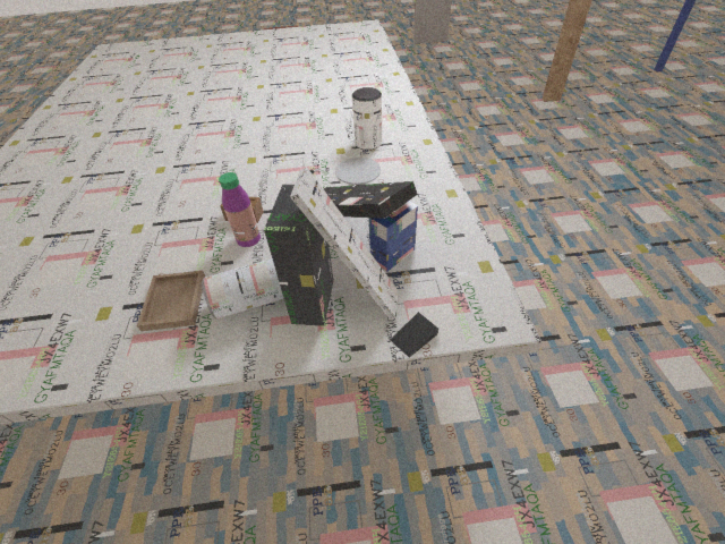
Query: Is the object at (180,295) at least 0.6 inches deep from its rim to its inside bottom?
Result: No.
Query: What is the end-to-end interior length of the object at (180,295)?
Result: ~3.6 inches.
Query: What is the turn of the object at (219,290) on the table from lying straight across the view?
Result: ~20°.
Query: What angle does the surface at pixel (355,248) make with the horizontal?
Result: ~63°.
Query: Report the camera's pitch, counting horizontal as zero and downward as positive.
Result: ~47°.
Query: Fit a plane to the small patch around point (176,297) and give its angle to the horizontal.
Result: ~0°.
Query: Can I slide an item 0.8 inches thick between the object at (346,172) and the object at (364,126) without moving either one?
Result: Yes.
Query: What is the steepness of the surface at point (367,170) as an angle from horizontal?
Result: ~0°.
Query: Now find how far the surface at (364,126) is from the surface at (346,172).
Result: ~4.6 inches.
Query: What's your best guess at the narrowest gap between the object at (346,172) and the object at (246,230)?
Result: ~8.6 inches.
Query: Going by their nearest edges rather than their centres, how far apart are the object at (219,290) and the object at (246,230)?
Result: ~3.8 inches.
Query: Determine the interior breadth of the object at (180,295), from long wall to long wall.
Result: ~2.8 inches.
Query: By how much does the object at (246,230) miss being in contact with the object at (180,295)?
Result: ~3.3 inches.
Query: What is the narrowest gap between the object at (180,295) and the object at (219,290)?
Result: ~0.9 inches.
